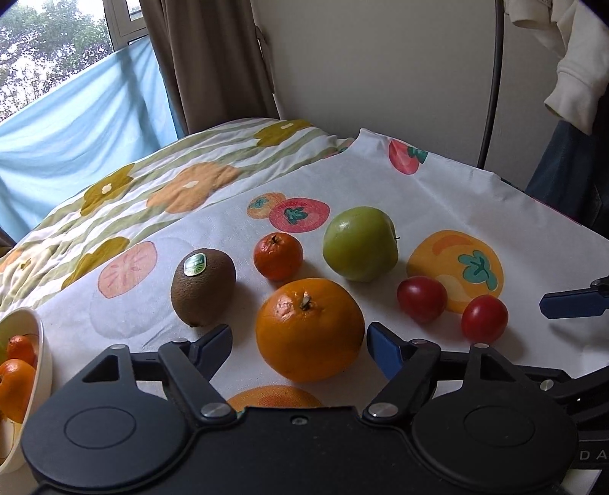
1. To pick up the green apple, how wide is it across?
Approximately 2.0 inches.
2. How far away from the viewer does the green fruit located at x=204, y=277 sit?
Approximately 7.4 inches.
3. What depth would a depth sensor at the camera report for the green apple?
Approximately 7.1 inches.
